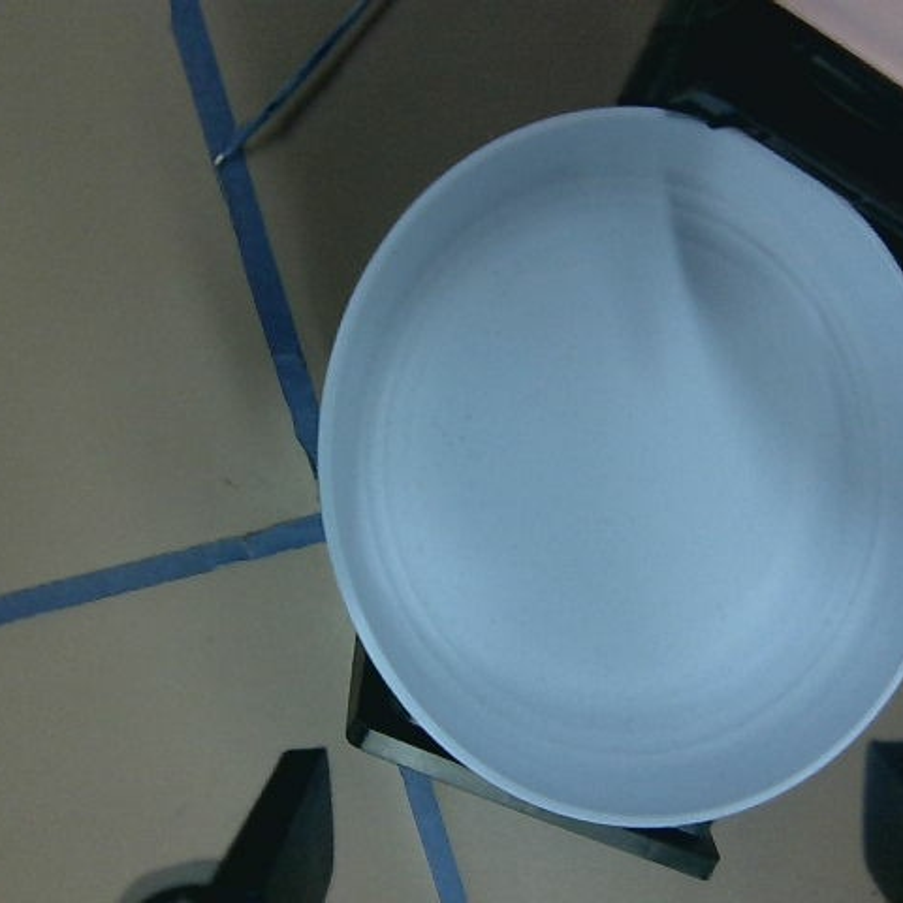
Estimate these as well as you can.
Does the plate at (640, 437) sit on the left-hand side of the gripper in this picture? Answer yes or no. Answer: No.
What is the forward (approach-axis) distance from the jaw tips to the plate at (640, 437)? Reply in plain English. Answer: Ignoring sideways offset, the plate at (640, 437) is ahead of the fingertips along the gripper's pointing direction by 12.3 centimeters.
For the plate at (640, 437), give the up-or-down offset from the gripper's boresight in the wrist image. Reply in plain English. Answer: Measured in the wrist cam image, the plate at (640, 437)'s vertical distance from the end effector's aim line is 4.9 centimeters up.
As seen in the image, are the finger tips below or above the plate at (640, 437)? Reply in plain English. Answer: In the image, the finger tips are below the plate at (640, 437).
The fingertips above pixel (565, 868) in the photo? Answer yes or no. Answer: Yes.
